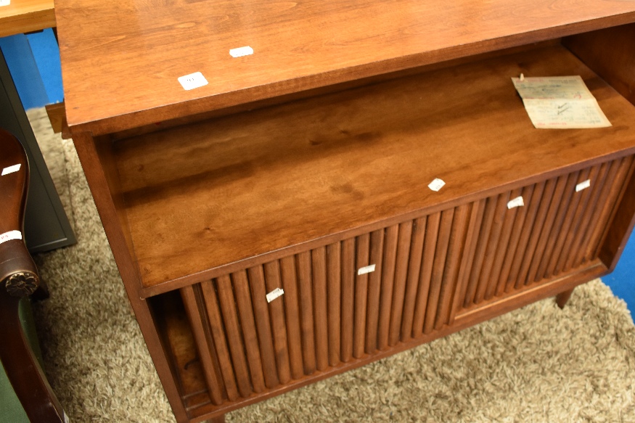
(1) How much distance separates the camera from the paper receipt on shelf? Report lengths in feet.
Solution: 4.9
